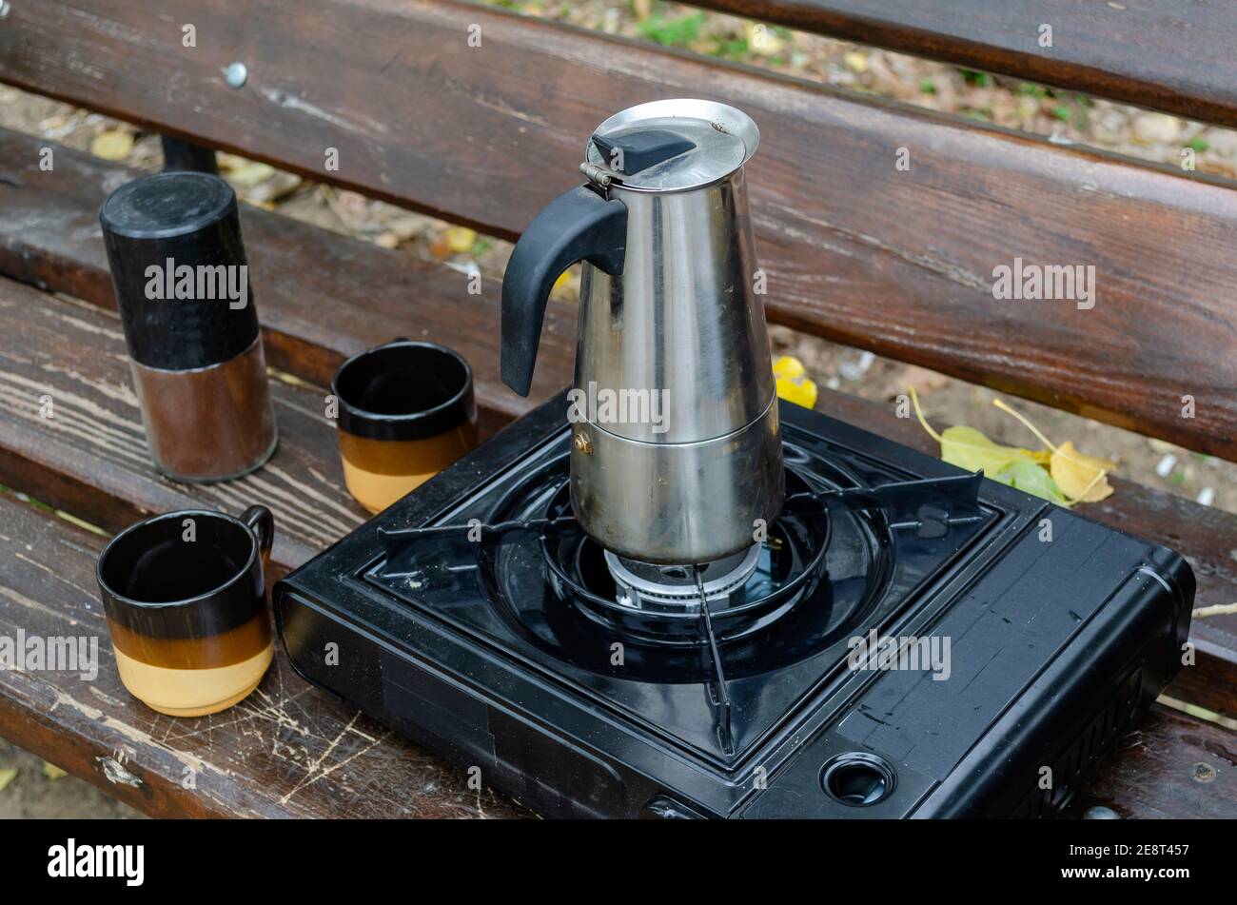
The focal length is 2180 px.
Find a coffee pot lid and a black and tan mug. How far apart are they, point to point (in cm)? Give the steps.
Coffee pot lid: pixel (672, 145), depth ≈ 88.2 cm
Black and tan mug: pixel (190, 607), depth ≈ 97.9 cm
Gap across the image ≈ 28.9 cm
Depth gap = 97.9 − 88.2 = 9.7 cm
Straight-line distance = √(gap across the image² + depth gap²) = √(28.9² + 9.7²) = 30.5 cm
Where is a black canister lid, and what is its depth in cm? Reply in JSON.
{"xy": [178, 271], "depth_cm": 108.7}
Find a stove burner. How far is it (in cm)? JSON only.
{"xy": [678, 589], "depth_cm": 97.7}
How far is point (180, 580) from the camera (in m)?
1.04
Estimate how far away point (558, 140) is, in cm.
127.7
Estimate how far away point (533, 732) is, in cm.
91.5
